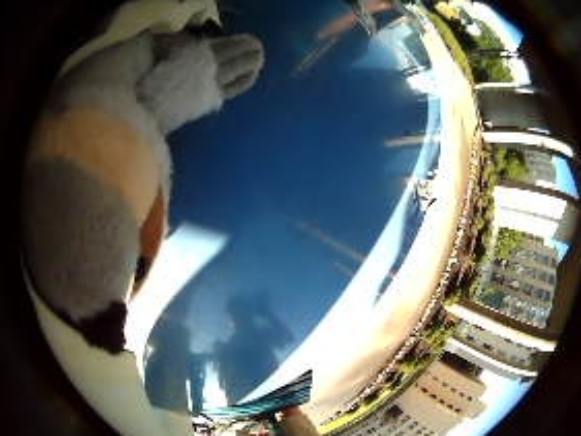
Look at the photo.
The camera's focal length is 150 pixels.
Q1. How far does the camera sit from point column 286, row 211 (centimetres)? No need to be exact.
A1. 7

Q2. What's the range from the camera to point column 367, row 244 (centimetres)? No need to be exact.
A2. 9

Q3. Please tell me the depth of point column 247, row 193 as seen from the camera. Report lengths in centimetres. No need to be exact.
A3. 6

